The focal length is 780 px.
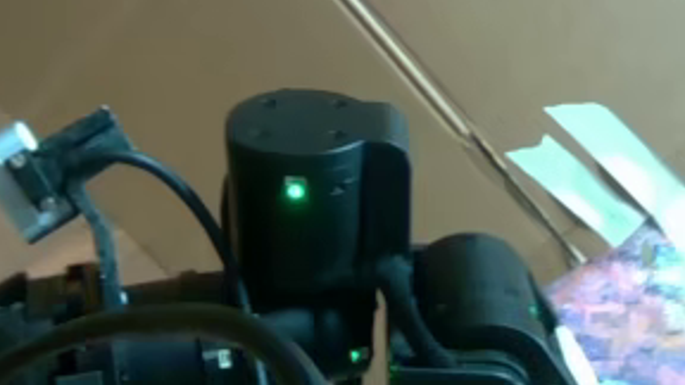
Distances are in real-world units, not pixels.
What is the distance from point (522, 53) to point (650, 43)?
0.139 meters

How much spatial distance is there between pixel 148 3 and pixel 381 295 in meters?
0.729

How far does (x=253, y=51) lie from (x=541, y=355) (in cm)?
69.5

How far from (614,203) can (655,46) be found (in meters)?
0.187

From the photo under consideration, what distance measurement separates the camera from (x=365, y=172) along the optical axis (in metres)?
0.290

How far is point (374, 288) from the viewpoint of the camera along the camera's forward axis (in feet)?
1.030

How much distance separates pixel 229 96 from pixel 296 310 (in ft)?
2.230

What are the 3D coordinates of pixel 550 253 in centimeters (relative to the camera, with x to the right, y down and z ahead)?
(25.9, 7.6, 95.6)

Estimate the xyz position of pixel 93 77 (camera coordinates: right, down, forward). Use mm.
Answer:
(-311, -143, 983)

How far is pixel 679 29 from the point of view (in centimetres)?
84.6

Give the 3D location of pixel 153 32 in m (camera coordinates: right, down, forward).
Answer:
(-0.228, -0.193, 0.950)

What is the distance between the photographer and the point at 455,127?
0.924 metres

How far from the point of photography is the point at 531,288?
350mm

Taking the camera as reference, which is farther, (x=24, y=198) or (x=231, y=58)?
(x=231, y=58)

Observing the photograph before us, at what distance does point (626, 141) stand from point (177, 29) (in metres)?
0.548

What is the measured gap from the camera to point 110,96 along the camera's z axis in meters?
0.987

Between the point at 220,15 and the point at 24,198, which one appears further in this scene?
the point at 220,15

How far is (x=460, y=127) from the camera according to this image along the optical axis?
3.027 ft

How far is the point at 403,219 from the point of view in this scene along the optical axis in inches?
11.82

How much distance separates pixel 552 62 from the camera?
881 mm
